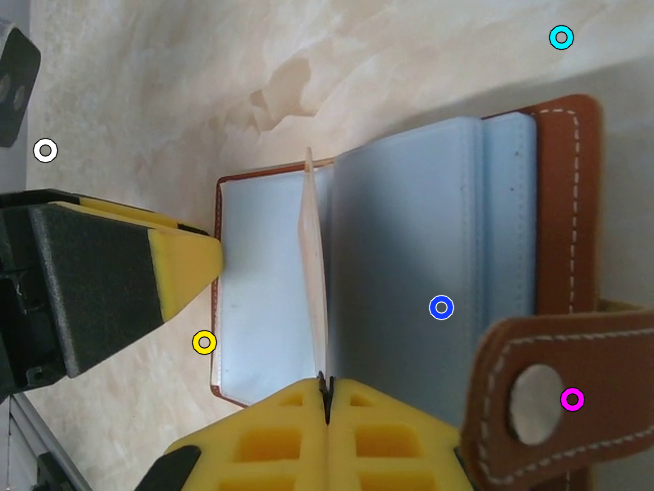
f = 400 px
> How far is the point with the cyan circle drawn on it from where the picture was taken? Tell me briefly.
I'd say 9.8cm.
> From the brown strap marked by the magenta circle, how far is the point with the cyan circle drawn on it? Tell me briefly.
I'd say 8.7cm.
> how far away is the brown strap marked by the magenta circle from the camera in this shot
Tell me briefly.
Its depth is about 5.8cm.
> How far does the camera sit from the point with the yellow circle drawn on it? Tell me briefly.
The point with the yellow circle drawn on it sits about 21.1cm away.
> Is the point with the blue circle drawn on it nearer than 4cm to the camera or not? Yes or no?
no
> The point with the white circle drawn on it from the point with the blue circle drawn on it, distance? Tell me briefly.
approx 51.7cm
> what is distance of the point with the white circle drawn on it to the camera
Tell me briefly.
45.5cm, roughly.
